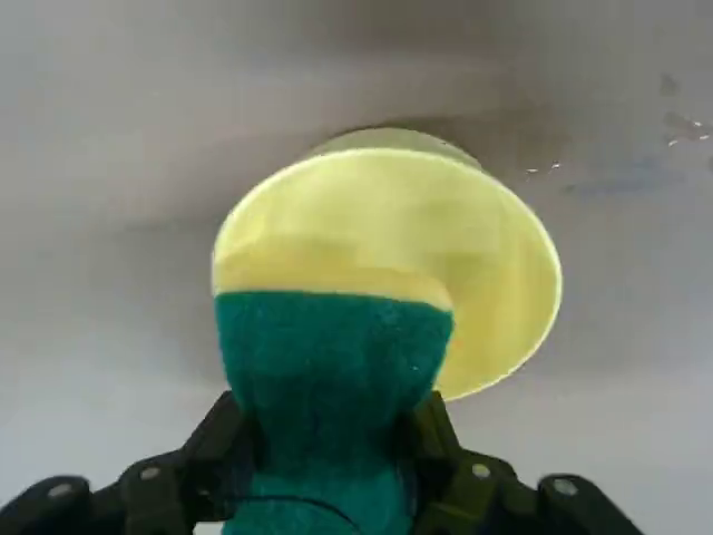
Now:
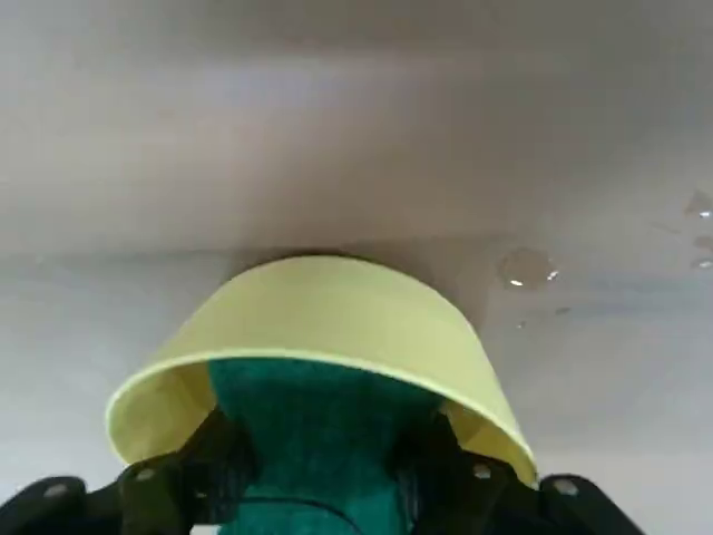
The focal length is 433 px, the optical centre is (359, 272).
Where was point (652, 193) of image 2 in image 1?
[633, 74]
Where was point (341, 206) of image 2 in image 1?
[396, 95]
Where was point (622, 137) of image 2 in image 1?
[609, 26]
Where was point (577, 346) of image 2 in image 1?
[579, 225]
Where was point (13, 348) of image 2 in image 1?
[101, 252]
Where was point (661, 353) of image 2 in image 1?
[646, 230]
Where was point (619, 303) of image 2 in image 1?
[612, 180]
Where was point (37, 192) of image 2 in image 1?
[154, 90]
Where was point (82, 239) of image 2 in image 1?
[183, 134]
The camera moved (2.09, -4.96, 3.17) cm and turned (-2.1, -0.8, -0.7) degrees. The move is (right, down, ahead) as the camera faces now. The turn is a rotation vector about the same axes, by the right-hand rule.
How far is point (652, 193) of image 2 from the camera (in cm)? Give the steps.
Match in image 1: (633, 74)
Lens distortion: small
With the camera's turn undone = (633, 74) rotated by (2.1, 0.8, 0.7) degrees = (649, 56)
Parallax in y = 56 − 193 = -137 px
Pixels from centre = 56 − 272 = -216 px
Depth = (focal length × move down − pixels from centre × move ahead) / parallax = (433 × (-4.96) − (-216) × 3.17) / (-137) = (-2147.68 − (-684.72)) / (-137) = -1462.96 / (-137) = 10.7 cm
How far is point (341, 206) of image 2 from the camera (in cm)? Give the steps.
Match in image 1: (396, 95)
Lens distortion: small
With the camera's turn undone = (396, 95) rotated by (2.1, 0.8, 0.7) degrees = (405, 76)
Parallax in y = 76 − 206 = -130 px
Pixels from centre = 76 − 272 = -196 px
Depth = (focal length × move down − pixels from centre × move ahead) / parallax = (433 × (-4.96) − (-196) × 3.17) / (-130) = (-2147.68 − (-621.32)) / (-130) = -1526.36 / (-130) = 11.7 cm
